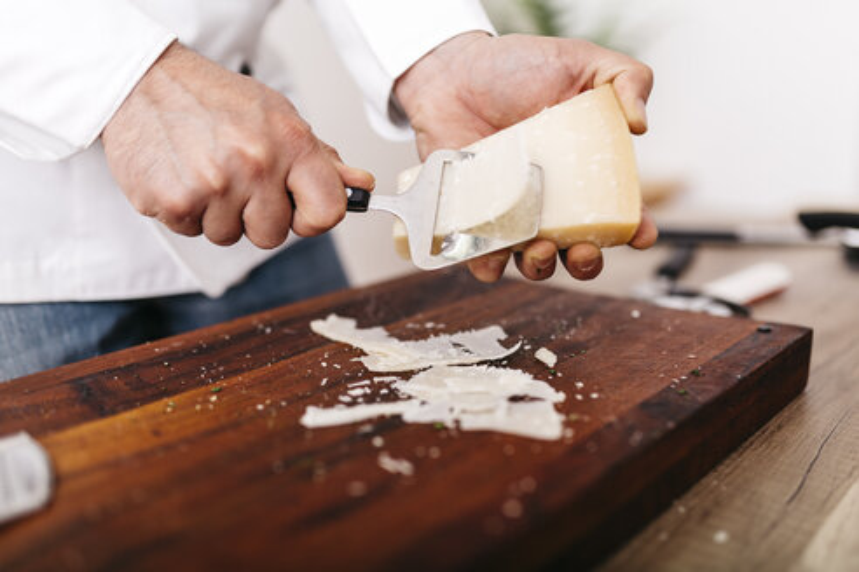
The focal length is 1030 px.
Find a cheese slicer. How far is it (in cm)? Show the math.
Position in the image: (428, 213)
Edges: (346, 208), (538, 222)
Apparent size = √((538 - 346)² + (222 - 208)²) = 193 px
True size ≈ 8.9 cm
Distance from the camera = focal length · true size / apparent size = 1030 · 8.9 / 193 = 47.5 cm
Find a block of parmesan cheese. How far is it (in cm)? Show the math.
Position in the image: (568, 173)
Edges: (395, 224), (634, 157)
Apparent size = √((634 - 395)² + (224 - 157)²) = 248 px
True size ≈ 11.1 cm
Distance from the camera = focal length · true size / apparent size = 1030 · 11.1 / 248 = 46.1 cm
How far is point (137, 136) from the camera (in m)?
0.447
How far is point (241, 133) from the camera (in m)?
0.437
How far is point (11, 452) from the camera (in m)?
0.383
